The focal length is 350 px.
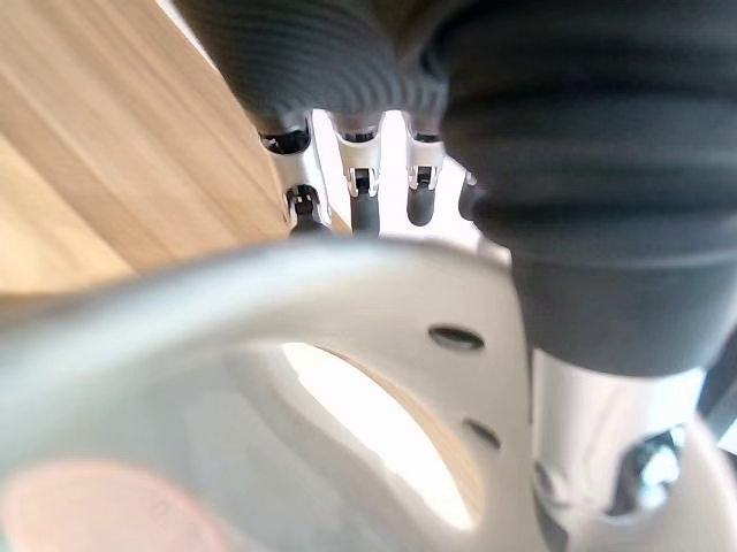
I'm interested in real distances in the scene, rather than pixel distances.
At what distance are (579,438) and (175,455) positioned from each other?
0.094 m

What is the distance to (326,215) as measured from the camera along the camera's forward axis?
0.119 meters

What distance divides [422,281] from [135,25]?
0.110 m

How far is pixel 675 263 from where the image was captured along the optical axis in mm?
41

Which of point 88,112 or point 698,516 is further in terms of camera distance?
point 88,112

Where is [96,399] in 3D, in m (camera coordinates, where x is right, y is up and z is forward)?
(-0.057, -0.023, 0.070)

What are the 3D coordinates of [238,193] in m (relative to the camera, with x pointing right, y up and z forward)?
(-0.042, 0.028, 0.104)

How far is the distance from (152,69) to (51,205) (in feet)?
0.152

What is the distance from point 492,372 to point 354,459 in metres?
0.061

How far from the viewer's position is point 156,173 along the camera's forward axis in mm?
98

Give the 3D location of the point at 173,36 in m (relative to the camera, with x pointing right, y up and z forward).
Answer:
(-0.060, 0.072, 0.100)

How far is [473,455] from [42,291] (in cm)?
11.8

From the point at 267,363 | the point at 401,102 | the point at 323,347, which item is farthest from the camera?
the point at 267,363

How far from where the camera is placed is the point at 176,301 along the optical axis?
7.2 cm

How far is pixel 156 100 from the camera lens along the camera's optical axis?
0.098 meters

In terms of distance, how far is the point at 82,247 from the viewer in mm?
87

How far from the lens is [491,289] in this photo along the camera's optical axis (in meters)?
0.067

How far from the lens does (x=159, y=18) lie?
0.099m

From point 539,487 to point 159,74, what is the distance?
0.465 ft

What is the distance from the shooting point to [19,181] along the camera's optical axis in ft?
0.273

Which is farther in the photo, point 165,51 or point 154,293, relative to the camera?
point 165,51

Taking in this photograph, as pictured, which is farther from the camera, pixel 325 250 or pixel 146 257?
pixel 146 257

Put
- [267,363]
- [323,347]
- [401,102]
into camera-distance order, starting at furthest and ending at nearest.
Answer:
[267,363], [323,347], [401,102]
